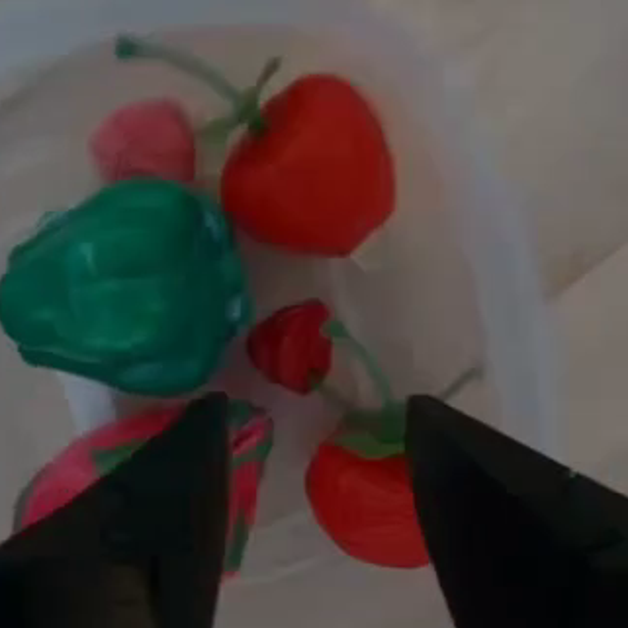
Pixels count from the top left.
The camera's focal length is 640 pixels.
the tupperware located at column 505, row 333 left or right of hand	right
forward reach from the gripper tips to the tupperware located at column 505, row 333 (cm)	6.5
